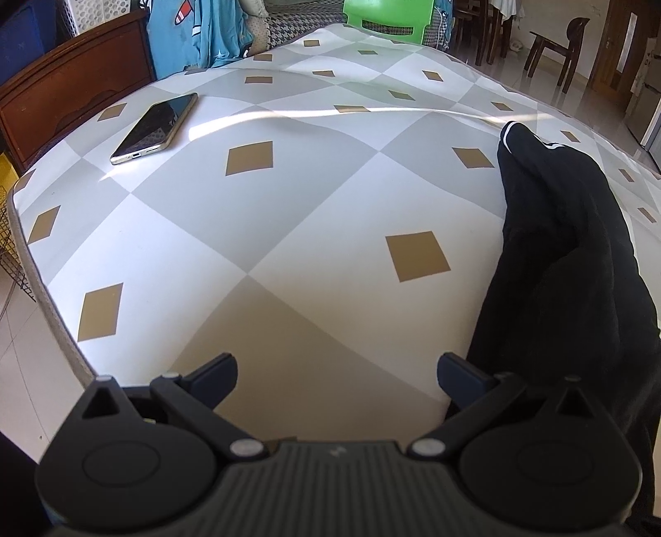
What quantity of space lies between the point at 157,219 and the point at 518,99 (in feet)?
2.713

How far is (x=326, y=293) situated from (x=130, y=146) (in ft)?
0.945

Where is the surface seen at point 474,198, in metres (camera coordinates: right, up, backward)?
(0.139, 0.088, -0.282)

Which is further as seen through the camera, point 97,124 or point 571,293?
point 97,124

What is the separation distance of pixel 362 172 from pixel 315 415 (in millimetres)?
215

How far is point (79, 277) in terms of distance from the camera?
7.95 inches

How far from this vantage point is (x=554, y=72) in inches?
82.85

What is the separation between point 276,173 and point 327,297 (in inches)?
5.04

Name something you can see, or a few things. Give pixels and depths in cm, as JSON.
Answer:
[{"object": "phone", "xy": [154, 127], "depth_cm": 29.3}]

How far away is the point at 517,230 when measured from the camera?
0.235 meters

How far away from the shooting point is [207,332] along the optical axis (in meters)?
0.186

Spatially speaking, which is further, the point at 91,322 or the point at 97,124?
the point at 97,124

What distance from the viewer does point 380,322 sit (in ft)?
0.662

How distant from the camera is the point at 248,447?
0.198 ft

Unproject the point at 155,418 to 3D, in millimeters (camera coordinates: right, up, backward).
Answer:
(-60, -44, -82)

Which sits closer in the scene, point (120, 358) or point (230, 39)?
point (120, 358)

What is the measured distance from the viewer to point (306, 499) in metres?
0.046

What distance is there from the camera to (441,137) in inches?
13.60
